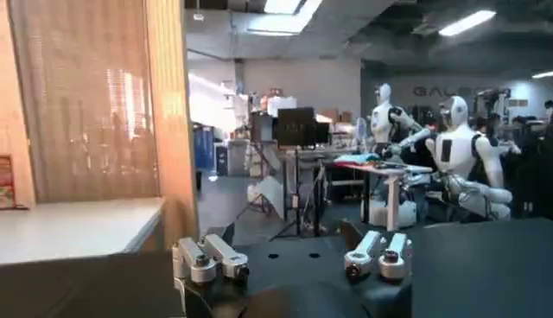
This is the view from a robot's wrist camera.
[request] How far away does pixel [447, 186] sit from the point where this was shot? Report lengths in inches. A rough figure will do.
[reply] 68
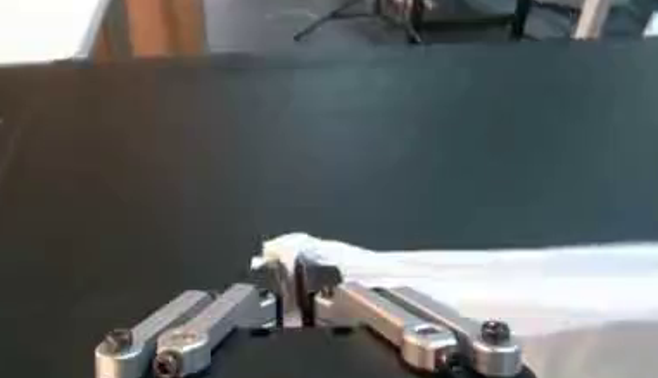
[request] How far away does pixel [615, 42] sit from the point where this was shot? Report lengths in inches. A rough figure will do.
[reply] 26
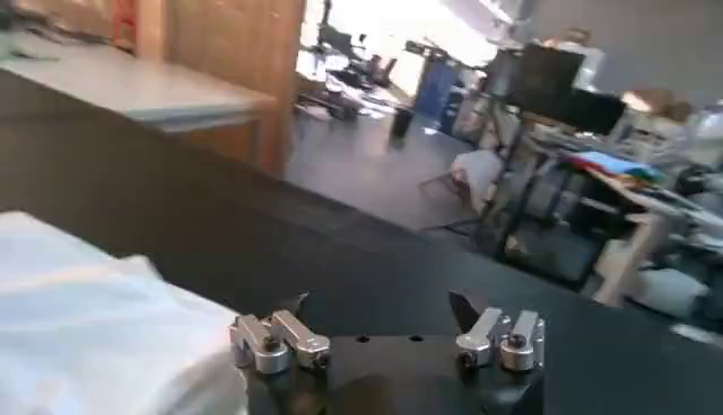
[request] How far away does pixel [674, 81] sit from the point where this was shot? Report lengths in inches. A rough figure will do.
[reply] 236
